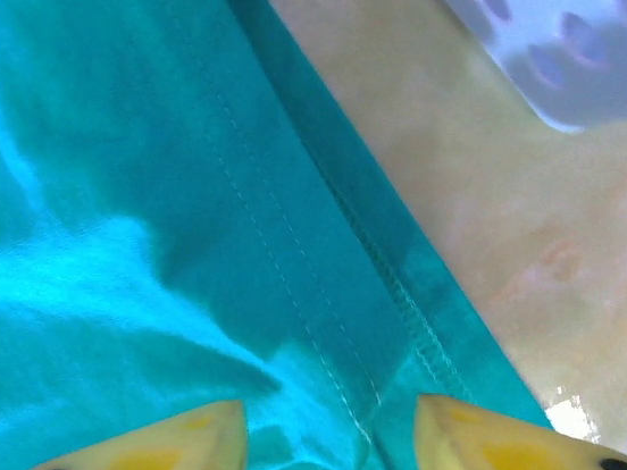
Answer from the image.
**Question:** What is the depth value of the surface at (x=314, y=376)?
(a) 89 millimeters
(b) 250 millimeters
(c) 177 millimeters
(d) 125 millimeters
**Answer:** a

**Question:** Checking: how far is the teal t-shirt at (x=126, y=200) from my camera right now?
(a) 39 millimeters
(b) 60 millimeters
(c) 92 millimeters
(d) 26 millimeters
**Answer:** c

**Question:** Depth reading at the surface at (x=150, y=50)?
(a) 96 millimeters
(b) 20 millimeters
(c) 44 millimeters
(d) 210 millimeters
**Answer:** a

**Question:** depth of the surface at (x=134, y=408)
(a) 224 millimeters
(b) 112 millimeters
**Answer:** b

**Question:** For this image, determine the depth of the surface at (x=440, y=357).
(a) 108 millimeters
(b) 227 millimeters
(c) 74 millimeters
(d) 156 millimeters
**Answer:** a

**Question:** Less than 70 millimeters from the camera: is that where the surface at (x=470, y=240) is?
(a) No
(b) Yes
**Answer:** a

